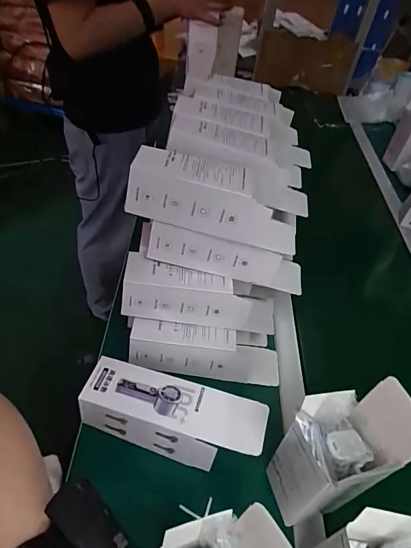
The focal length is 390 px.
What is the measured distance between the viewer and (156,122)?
1118mm

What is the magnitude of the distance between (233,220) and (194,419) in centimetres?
26.9

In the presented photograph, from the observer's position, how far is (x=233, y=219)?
1.727ft

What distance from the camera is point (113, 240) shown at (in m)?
1.210

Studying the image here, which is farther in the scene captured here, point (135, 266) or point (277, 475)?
point (135, 266)

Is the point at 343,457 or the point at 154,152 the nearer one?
the point at 343,457

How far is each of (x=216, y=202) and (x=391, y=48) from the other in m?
1.629

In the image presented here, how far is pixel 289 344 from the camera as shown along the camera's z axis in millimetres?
790

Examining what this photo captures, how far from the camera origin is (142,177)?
49.8cm

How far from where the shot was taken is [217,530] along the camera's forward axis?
1.084 ft

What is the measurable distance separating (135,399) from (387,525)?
1.022 feet

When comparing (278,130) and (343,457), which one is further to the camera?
(278,130)

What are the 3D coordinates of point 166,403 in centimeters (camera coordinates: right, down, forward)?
(-5.2, 17.4, 51.9)

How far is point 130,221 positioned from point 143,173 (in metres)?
0.652

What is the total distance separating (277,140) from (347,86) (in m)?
0.914

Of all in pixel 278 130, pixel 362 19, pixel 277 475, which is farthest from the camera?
pixel 362 19

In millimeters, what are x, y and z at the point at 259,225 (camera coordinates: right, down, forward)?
(74, -66, 530)

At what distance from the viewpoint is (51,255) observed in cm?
199.2

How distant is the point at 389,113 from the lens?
132.9 cm

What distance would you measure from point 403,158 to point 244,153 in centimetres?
72.9

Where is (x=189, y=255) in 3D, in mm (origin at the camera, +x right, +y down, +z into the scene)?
(-24, -27, 574)

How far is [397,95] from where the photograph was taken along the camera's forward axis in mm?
1402

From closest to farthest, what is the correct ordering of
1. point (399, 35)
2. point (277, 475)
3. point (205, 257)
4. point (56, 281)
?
1. point (277, 475)
2. point (205, 257)
3. point (399, 35)
4. point (56, 281)
